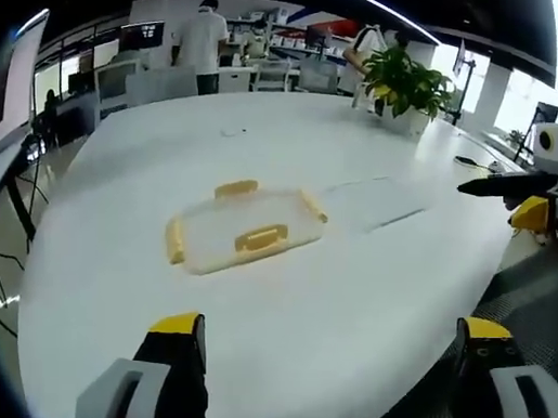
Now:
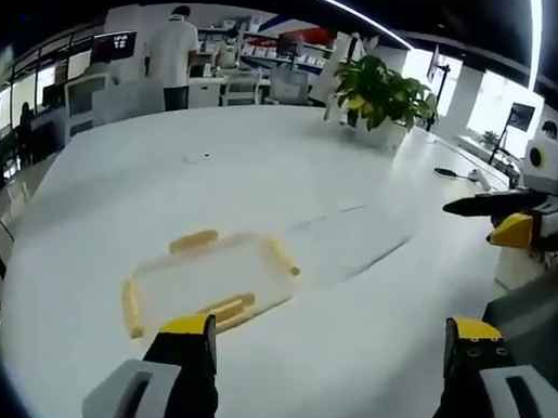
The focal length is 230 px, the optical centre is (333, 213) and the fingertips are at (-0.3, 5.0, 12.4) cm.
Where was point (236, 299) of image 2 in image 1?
[272, 228]
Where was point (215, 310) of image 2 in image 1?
[251, 236]
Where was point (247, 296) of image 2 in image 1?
[282, 226]
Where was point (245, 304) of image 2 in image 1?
[279, 236]
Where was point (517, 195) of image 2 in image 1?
[528, 176]
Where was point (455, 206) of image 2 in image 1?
[469, 186]
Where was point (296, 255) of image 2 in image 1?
[324, 207]
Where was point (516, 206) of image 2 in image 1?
[528, 188]
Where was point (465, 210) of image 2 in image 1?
[479, 190]
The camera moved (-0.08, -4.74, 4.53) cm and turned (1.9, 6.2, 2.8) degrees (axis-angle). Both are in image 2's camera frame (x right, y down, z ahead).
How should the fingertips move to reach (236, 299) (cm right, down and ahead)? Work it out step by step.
Same point in image 1: (272, 228)
Lens distortion: too large to triangulate
Estimated depth: about 17.6 cm
Right of the camera: about -8.4 cm
Down from the camera: about 7.5 cm
Offset = (right, down, depth) - fingertips = (-8.4, 7.5, 17.6) - (-0.3, 5.0, 12.4) = (-8.1, 2.5, 5.2) cm
Between the fingers? no
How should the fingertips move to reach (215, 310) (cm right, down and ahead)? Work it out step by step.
Same point in image 1: (251, 236)
Lens distortion: too large to triangulate
Estimated depth: about 16.0 cm
Right of the camera: about -9.8 cm
Down from the camera: about 8.1 cm
Offset = (right, down, depth) - fingertips = (-9.8, 8.1, 16.0) - (-0.3, 5.0, 12.4) = (-9.5, 3.1, 3.6) cm
Between the fingers? no
